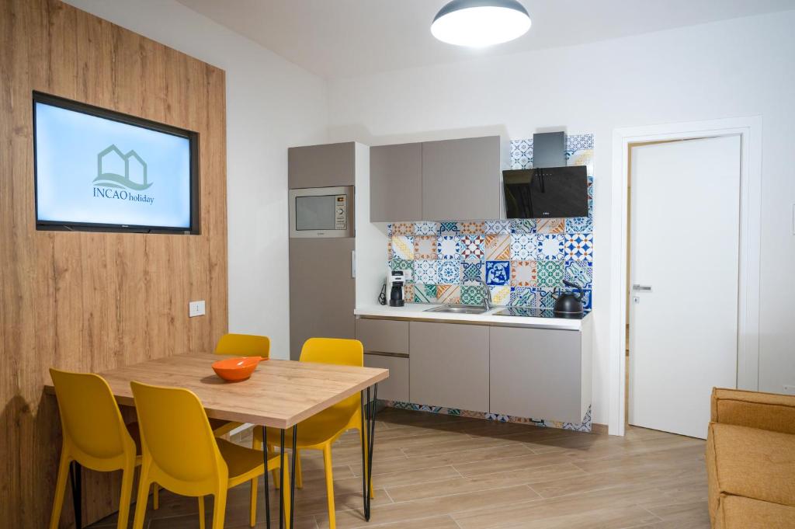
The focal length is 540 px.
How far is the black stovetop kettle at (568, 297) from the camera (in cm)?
376.2
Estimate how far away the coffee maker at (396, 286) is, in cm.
432.8
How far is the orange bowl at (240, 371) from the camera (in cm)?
239.6
